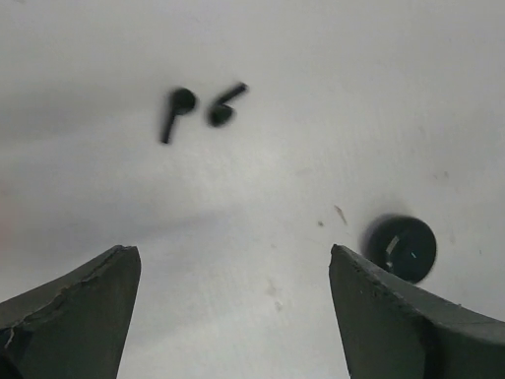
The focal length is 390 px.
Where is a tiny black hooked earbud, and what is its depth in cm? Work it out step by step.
Location: (184, 101)
Edges: (162, 128), (190, 91)
Apparent span = √((190 - 162)² + (128 - 91)²) = 46 px
True span ≈ 2.6 cm
Depth = focal length × true span / apparent span = 390 × 2.6 / 46 = 22.0 cm
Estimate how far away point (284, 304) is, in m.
0.250
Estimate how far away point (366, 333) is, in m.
0.106
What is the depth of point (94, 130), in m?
0.208
